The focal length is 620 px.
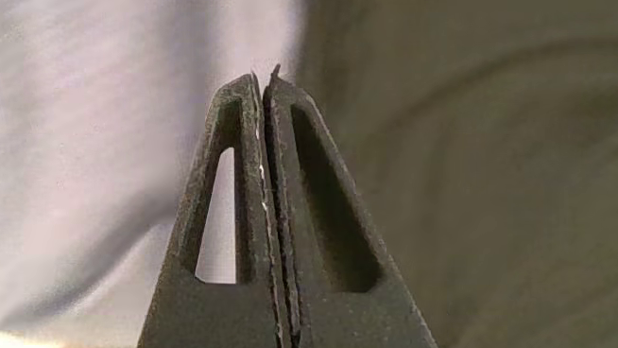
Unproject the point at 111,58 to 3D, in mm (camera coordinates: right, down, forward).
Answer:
(-84, -49, 250)

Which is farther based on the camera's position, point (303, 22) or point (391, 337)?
point (303, 22)

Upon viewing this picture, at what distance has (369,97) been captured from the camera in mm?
302

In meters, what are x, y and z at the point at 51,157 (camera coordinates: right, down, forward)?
(-0.111, -0.007, 0.254)

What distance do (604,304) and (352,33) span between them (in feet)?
0.660

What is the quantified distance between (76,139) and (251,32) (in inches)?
3.51

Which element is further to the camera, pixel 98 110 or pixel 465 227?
pixel 465 227

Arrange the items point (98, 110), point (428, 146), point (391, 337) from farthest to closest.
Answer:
point (428, 146) > point (98, 110) > point (391, 337)

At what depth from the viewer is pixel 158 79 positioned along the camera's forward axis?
0.253 meters

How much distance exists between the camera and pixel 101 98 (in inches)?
9.89

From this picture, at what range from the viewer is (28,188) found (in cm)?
25.7

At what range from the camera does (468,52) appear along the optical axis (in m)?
0.317

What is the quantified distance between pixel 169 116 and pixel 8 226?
0.291ft

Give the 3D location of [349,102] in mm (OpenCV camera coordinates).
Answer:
(18, -34, 298)

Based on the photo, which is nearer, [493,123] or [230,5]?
[230,5]

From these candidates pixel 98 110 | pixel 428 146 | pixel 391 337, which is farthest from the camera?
pixel 428 146

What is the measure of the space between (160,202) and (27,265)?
6.8cm

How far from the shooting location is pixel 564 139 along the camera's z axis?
0.347 m

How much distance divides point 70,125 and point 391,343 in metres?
0.210

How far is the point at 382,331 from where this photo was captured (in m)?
0.081

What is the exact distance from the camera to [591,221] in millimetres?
358

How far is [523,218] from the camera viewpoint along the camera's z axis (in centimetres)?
34.1

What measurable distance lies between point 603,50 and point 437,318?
166 mm
